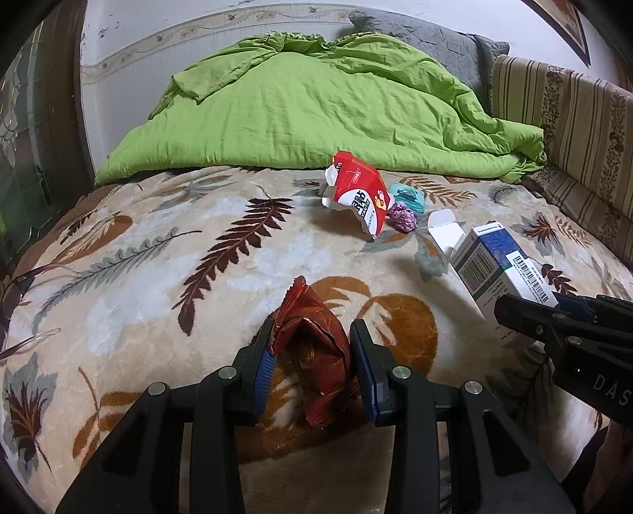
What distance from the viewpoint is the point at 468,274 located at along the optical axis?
0.457 ft

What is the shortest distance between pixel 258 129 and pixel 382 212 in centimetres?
33.6

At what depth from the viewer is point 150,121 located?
423mm

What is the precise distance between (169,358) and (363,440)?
0.119 meters

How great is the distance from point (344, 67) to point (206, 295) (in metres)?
0.750

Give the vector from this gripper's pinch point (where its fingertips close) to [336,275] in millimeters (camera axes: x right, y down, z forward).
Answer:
(18, -25, 69)

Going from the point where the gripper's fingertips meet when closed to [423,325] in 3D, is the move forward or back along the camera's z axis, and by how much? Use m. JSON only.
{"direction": "forward", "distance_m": 0.021}

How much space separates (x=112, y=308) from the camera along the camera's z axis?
0.490ft

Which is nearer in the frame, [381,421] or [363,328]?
[381,421]

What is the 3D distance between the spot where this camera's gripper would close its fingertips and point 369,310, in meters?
0.054

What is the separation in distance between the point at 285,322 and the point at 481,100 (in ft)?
3.331

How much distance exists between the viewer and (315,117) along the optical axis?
1.511ft

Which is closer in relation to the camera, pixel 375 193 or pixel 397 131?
pixel 375 193

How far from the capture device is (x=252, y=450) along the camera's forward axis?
8.8 cm

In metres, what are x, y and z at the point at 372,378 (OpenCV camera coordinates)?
(0.019, 0.039, 0.074)

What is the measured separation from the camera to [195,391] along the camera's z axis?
6.9 cm

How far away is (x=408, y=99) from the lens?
1.659 feet

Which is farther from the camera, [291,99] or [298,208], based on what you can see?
[291,99]

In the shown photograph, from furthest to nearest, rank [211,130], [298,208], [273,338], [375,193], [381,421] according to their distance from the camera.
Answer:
[211,130], [298,208], [375,193], [273,338], [381,421]

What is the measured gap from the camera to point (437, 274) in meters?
0.200

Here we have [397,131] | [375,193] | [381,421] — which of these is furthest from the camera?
[397,131]

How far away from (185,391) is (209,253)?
0.159 m

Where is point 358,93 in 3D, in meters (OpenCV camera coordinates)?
(0.109, -0.422, 0.491)

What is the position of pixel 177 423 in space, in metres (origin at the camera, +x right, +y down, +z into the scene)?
(-0.046, 0.053, 0.058)

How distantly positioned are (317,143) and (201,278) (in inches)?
14.27

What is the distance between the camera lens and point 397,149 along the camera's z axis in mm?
451

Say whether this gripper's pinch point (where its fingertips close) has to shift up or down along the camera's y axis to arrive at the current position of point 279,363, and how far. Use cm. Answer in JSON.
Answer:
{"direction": "down", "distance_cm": 2.3}
